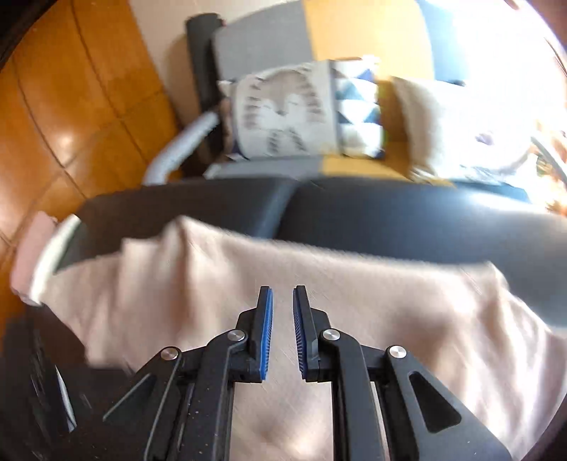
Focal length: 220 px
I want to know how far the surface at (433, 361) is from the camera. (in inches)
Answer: 3.6
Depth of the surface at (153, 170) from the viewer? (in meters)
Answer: 0.495
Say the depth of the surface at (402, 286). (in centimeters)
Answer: 12.7
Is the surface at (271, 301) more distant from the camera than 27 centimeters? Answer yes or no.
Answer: No
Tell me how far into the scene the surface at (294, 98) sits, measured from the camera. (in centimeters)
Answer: 52.8
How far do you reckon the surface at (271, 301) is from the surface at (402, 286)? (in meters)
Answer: 0.088
